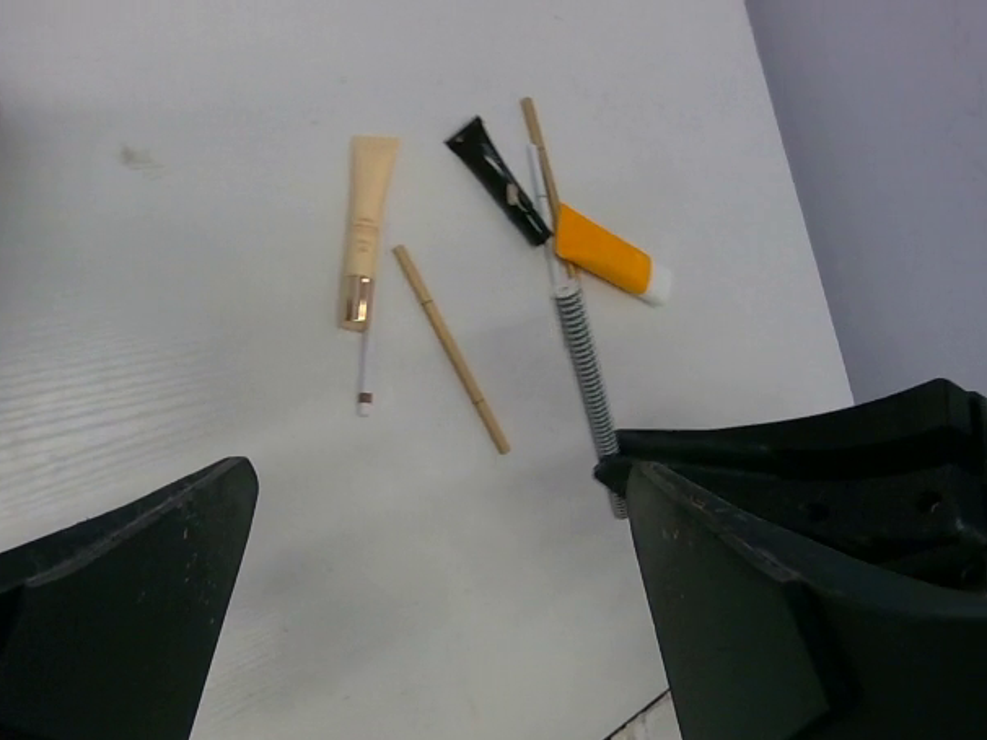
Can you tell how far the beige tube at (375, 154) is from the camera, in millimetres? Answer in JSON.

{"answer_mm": 395}

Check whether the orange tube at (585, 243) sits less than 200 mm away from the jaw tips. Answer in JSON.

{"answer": false}

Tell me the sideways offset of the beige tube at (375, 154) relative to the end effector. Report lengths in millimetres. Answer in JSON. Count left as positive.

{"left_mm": 52}

